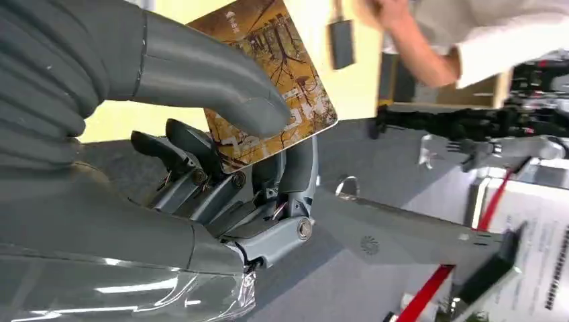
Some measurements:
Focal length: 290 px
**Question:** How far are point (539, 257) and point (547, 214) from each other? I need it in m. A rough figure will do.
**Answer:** My estimate is 1.0 metres.

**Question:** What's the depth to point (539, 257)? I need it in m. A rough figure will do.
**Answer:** It's 6.5 metres away.

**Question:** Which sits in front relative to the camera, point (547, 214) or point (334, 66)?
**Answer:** Point (334, 66) is closest.

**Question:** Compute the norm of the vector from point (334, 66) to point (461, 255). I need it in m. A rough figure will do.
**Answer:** 1.0 metres or so.

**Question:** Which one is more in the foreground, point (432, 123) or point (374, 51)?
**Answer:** Should be point (374, 51).

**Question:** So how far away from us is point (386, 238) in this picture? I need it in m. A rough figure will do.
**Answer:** Roughly 1.3 metres from the viewpoint.

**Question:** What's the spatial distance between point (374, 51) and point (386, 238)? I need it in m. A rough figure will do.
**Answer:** Best guess: 1.0 metres.

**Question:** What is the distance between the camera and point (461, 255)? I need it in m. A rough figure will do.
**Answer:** It's about 1.1 metres away.

